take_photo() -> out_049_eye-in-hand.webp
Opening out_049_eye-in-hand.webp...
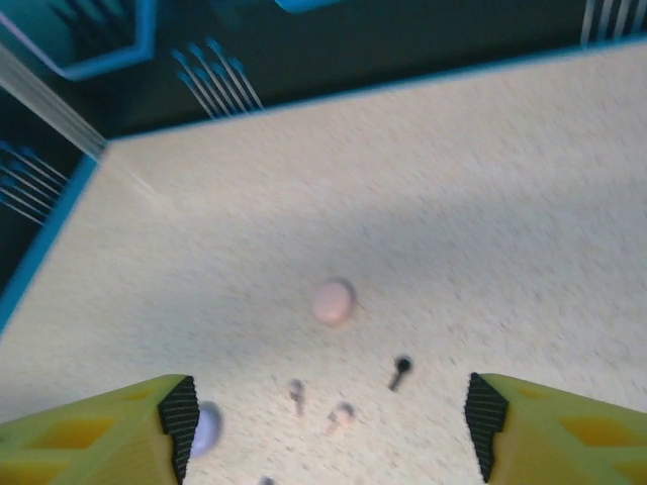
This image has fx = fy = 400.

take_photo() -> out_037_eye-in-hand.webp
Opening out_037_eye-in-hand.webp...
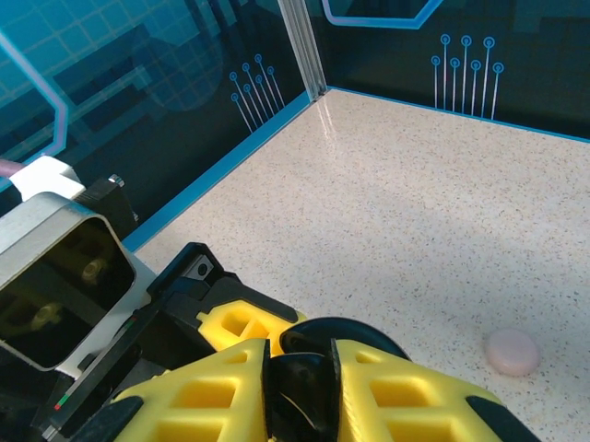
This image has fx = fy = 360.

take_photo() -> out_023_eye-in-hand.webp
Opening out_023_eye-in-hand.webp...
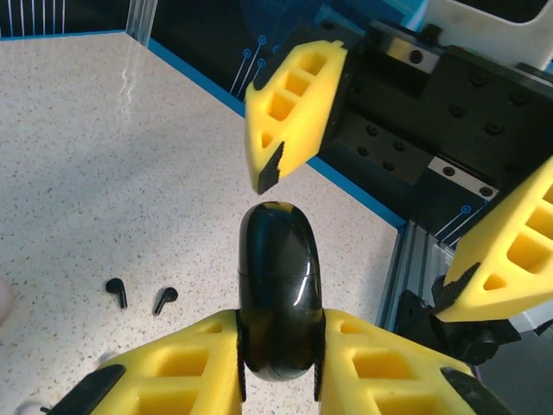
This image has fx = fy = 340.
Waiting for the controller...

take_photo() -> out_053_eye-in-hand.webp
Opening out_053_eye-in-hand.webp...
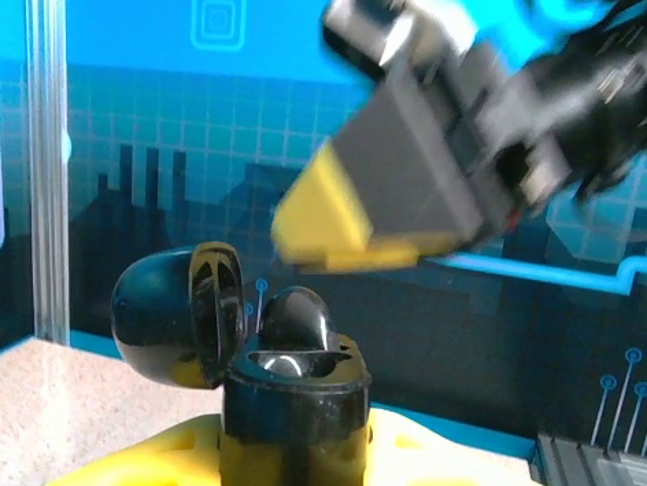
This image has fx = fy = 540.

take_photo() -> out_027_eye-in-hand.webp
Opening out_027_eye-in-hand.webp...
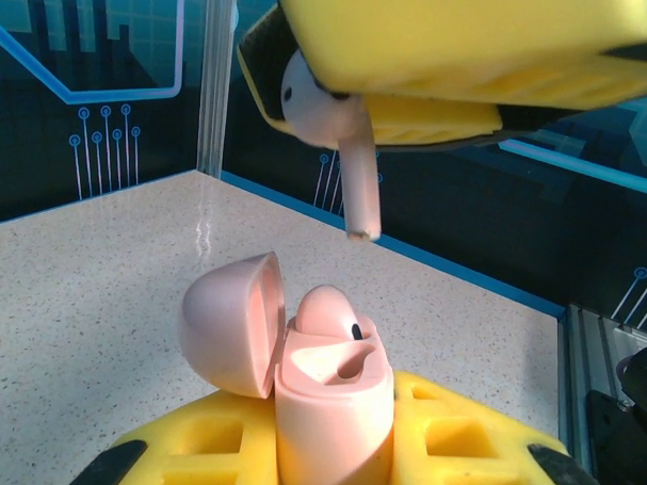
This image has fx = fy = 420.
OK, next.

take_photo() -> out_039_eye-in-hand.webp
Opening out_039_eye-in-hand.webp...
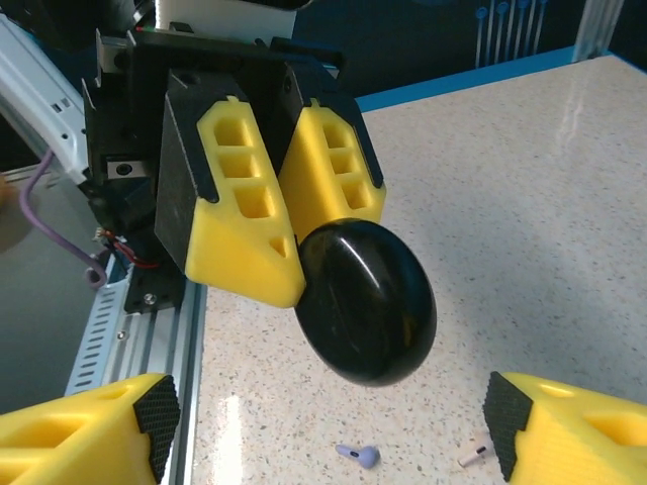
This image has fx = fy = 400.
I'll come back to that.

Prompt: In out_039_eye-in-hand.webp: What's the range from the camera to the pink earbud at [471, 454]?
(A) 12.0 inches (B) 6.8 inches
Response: A

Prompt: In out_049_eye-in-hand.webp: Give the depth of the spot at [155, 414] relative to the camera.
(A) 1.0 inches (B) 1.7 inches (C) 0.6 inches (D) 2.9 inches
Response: D

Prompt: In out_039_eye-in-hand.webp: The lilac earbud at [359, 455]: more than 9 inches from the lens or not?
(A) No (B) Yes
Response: B

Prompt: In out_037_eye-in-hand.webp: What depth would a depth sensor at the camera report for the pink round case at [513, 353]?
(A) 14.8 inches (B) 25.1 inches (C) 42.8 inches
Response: A

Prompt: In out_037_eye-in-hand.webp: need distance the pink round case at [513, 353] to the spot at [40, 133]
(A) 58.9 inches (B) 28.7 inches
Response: B

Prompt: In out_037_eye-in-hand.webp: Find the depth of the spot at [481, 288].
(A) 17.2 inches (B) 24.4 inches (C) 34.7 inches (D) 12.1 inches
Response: A

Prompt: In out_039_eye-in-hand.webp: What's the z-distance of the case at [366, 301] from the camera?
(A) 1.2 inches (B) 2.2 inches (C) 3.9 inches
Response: C

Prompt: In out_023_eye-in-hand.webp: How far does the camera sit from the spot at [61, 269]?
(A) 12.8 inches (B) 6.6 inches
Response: A

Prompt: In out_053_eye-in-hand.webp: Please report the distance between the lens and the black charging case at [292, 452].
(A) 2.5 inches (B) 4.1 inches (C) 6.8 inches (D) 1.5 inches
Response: A

